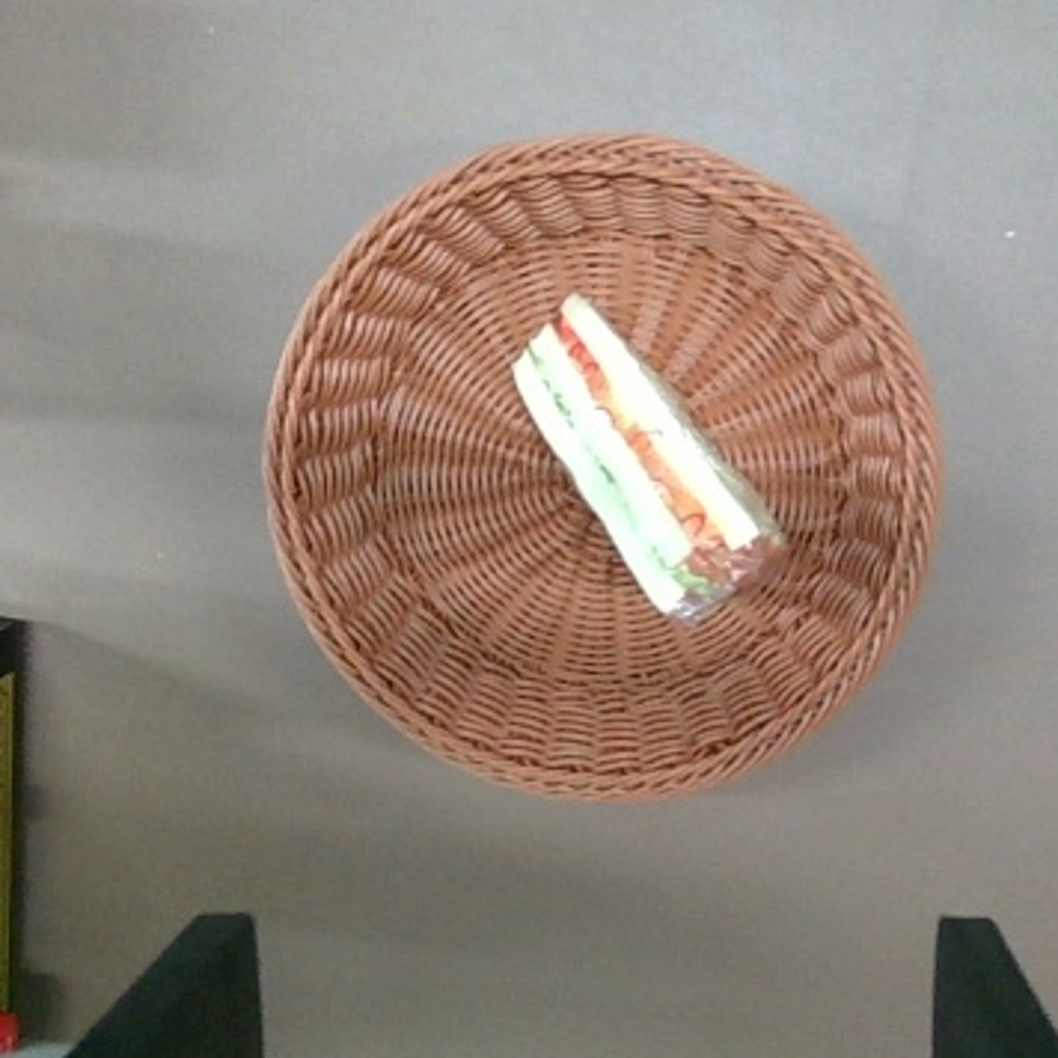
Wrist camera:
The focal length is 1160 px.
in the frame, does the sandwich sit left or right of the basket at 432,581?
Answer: Right.
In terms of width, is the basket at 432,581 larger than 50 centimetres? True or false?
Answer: False.
